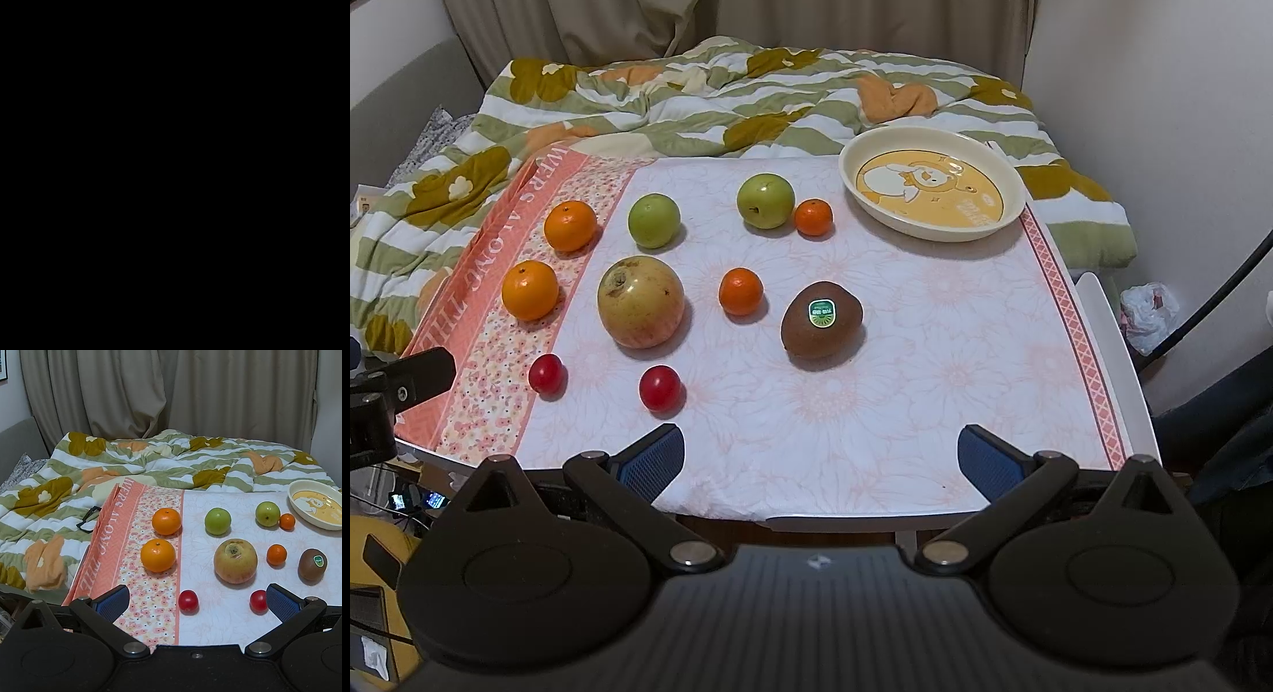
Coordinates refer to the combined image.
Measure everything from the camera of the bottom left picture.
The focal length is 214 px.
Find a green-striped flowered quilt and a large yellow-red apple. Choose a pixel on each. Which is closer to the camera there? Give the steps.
Green-striped flowered quilt: pixel (112, 473), depth ≈ 95.5 cm
Large yellow-red apple: pixel (235, 561), depth ≈ 31.3 cm
Comparison: 31.3 < 95.5
Closer to the camera: large yellow-red apple
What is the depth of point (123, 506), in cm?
50.0
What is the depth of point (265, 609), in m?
0.295
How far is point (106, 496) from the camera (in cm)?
82.0
